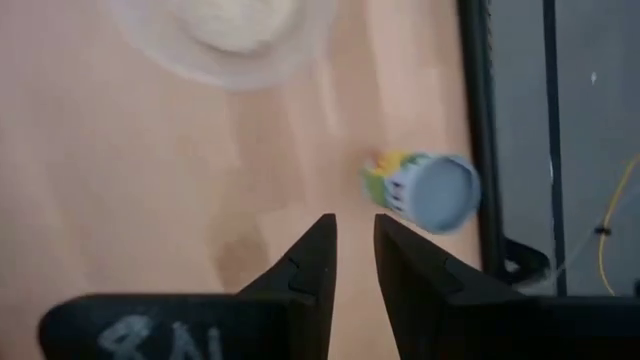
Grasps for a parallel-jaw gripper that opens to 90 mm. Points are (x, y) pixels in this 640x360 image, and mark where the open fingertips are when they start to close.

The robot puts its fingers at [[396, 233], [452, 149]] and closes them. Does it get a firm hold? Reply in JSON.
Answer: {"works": true}

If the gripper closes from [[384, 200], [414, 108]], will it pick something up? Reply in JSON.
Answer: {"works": false, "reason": "finger_hits_object"}

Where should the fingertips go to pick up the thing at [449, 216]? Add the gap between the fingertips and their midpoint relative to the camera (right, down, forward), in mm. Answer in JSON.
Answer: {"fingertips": [[408, 235], [435, 141]], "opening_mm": 85, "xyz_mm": [89, 8, 281]}

